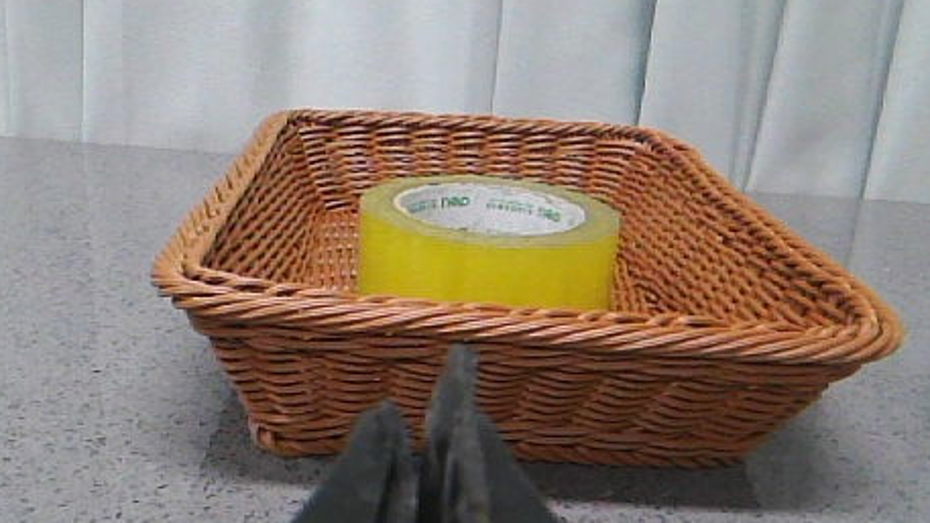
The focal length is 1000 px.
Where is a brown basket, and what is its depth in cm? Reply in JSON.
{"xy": [737, 346], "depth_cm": 29.8}
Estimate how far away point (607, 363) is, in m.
0.30
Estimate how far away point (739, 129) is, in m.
0.79
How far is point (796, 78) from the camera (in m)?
0.78
